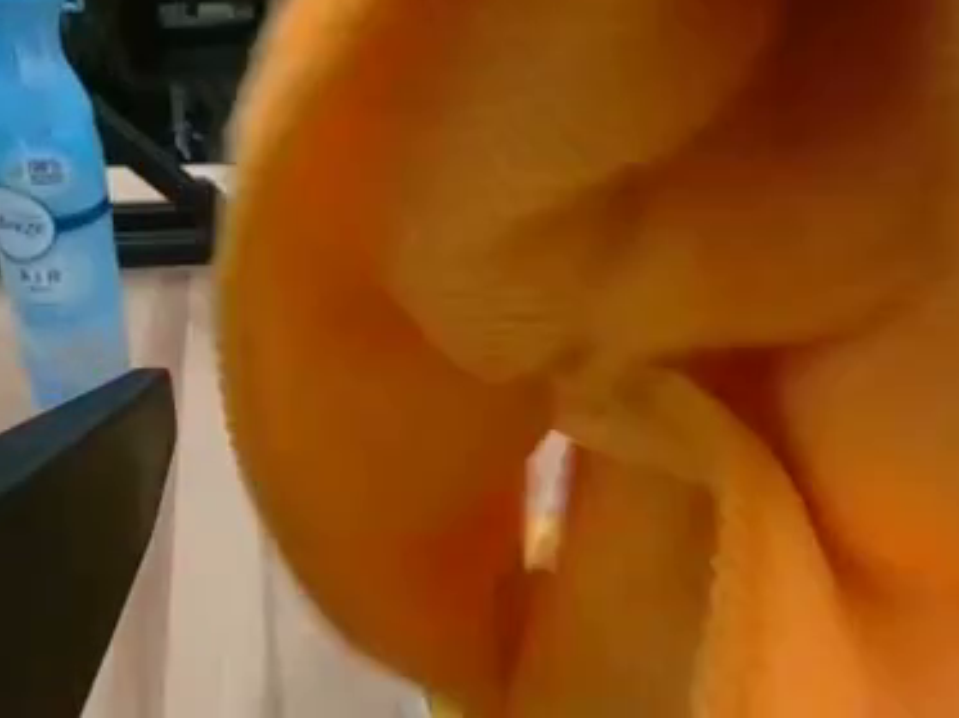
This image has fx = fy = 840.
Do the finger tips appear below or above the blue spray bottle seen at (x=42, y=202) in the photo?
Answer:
Below
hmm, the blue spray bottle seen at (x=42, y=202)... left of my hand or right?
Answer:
Left
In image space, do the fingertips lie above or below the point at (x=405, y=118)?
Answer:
Below
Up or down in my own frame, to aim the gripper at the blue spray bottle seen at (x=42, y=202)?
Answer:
Down
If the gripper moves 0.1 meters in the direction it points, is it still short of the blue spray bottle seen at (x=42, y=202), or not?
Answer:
Yes
